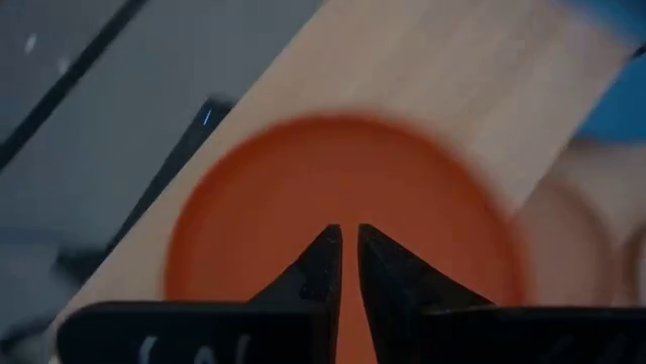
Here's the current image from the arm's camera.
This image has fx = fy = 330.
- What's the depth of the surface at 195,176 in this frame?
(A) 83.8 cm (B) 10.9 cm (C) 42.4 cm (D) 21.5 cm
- D
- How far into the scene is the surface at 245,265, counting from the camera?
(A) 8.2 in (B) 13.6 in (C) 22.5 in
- A
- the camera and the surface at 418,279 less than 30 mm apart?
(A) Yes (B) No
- B
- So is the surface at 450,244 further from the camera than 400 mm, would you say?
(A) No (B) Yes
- A
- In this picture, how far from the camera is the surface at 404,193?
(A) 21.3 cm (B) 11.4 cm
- A
